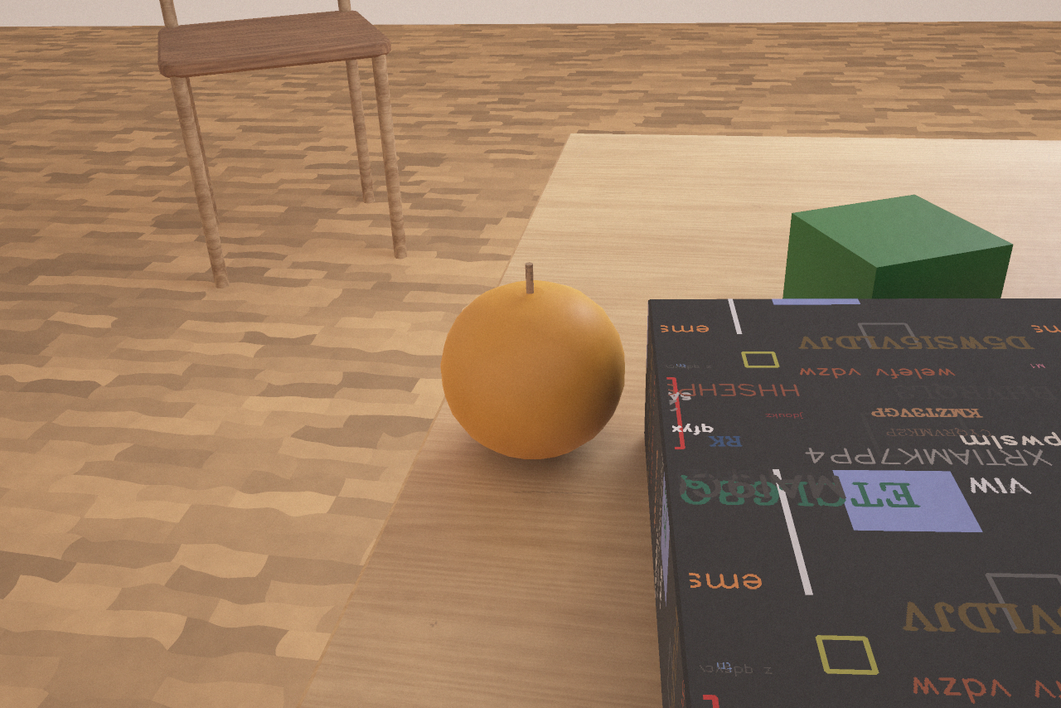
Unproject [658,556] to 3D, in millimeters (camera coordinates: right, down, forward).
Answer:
(34, 53, 247)

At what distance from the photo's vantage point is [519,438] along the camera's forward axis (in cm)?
29.8

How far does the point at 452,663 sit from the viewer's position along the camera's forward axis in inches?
9.64

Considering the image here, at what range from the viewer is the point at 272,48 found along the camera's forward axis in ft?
5.912

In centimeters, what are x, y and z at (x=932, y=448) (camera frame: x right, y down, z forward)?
(9.8, 2.3, 22.9)

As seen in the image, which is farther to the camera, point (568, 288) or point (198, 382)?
point (198, 382)

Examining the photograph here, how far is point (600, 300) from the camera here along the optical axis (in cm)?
42.9

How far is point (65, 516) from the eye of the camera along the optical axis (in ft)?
4.285

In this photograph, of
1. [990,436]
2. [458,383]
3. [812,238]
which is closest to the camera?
[990,436]

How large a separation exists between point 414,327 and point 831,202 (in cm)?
129.7

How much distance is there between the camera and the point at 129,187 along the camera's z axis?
8.340 ft

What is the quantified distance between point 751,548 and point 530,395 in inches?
4.14

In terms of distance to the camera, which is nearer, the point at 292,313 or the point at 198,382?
the point at 198,382

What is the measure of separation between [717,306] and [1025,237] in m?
0.262

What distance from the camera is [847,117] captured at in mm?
2888

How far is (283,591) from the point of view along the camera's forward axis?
3.806 ft

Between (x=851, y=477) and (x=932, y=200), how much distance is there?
358 mm

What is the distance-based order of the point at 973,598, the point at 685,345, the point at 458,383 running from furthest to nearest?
the point at 458,383 → the point at 685,345 → the point at 973,598

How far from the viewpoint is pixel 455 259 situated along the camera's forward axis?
2037mm

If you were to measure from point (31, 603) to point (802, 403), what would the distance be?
1176 millimetres

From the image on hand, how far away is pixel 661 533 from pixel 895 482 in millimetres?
56

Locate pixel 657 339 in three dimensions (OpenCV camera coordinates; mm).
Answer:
(38, -4, 282)

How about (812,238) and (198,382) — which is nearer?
(812,238)
